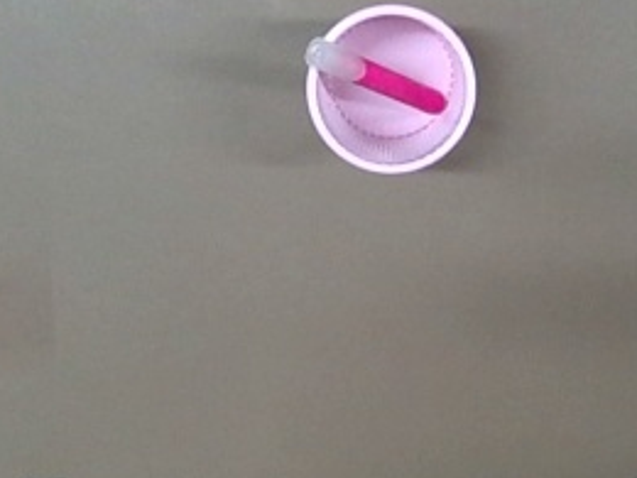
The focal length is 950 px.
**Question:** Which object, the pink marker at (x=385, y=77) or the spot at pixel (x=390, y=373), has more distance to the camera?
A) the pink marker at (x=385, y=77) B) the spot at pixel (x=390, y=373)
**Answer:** B) the spot at pixel (x=390, y=373)

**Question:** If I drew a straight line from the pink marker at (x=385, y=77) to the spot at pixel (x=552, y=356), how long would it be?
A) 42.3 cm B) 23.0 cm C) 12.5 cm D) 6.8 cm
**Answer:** B) 23.0 cm

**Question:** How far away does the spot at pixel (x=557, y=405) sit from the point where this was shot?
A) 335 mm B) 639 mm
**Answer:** B) 639 mm

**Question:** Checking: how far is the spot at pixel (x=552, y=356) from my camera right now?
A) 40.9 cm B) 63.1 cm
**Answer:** B) 63.1 cm

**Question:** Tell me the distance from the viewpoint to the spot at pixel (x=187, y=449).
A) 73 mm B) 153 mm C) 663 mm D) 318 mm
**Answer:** C) 663 mm

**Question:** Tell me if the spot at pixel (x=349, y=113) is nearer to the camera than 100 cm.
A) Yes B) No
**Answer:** A) Yes

